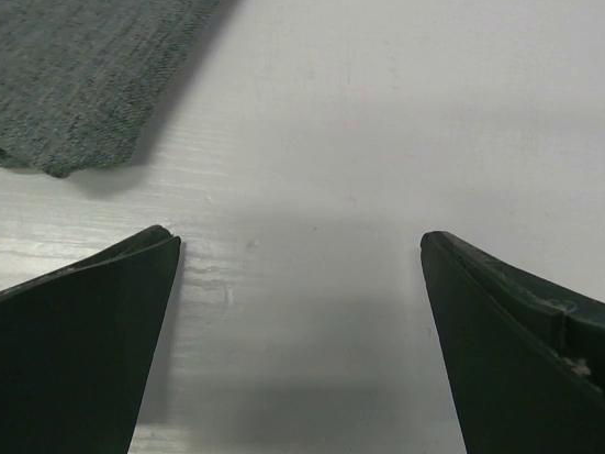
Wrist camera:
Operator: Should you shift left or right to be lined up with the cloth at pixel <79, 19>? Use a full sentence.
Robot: The side of the gripper that the cloth at pixel <79, 19> is on is the left.
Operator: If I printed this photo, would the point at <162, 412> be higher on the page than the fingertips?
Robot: No.
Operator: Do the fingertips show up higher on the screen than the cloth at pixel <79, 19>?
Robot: No.
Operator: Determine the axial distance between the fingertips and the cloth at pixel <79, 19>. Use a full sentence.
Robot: Projected onto the approach axis, the distance from the fingertips to the cloth at pixel <79, 19> comes to 0.074 meters.
